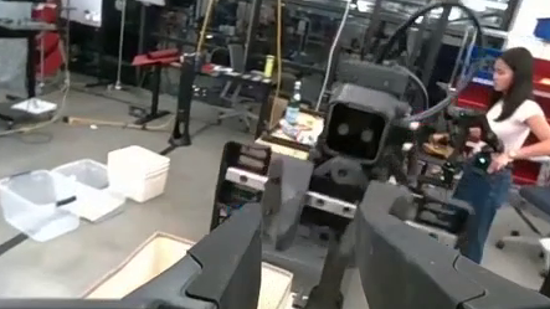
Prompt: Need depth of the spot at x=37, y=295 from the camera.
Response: 1.90 meters.

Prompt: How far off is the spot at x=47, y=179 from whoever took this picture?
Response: 2.49 meters.

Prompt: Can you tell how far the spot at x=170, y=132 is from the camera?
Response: 4.20 meters.

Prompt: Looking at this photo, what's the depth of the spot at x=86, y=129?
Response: 3.88 meters.

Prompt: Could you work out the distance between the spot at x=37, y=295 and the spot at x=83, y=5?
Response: 3.85 meters.

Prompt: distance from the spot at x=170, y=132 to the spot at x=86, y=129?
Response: 0.81 meters.

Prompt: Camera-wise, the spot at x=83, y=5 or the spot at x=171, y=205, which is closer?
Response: The spot at x=171, y=205.

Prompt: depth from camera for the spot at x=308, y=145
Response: 2.16 meters.

